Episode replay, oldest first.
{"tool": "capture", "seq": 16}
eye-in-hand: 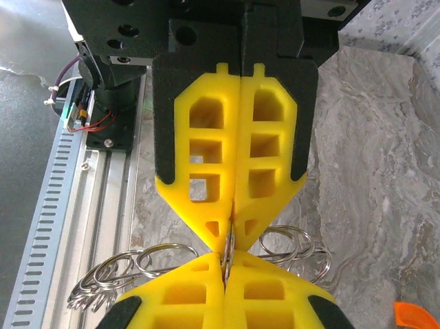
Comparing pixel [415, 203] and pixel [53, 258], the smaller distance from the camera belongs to pixel [53, 258].
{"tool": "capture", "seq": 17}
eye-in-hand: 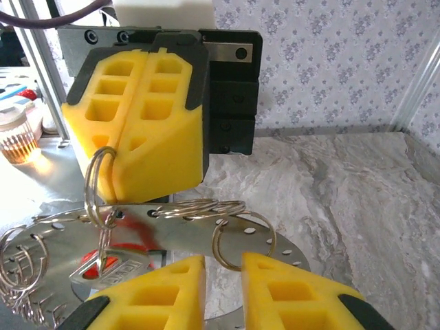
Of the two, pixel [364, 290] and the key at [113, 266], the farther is pixel [364, 290].
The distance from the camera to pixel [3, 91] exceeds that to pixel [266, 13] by 30.0 cm.
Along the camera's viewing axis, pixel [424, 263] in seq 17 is 48.7 cm out.
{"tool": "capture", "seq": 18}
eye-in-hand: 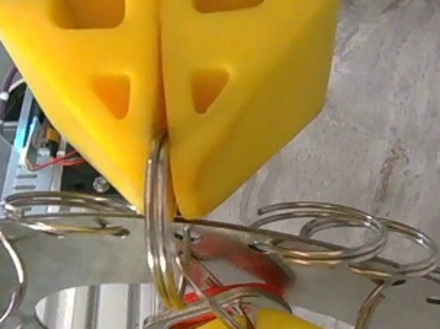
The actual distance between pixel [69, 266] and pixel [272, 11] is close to 7.2 cm.
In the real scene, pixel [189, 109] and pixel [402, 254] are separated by 41.6 cm, point to point.
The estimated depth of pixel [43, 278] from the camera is 12.3 cm.
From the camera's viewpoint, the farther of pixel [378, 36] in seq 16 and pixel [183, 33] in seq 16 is pixel [378, 36] in seq 16.
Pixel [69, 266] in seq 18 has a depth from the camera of 11.9 cm.
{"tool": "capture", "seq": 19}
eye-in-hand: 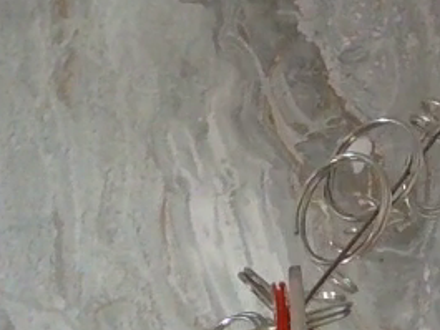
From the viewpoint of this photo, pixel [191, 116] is 36.9 cm away.
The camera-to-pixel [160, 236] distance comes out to 35.6 cm.
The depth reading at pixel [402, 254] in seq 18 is 45.2 cm.
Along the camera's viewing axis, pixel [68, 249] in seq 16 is 35.6 cm out.
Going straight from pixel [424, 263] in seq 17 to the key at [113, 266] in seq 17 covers 58.0 cm.
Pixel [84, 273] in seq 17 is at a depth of 11.1 cm.
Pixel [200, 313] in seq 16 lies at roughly 5.8 cm from the camera.
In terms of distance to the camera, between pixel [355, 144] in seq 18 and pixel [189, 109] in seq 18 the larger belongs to pixel [355, 144] in seq 18.
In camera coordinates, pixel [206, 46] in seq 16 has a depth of 7.8 cm.
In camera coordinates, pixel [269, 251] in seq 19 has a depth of 35.2 cm.
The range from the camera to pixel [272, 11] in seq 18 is 7.3 cm.
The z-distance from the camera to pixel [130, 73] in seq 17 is 11.2 cm.
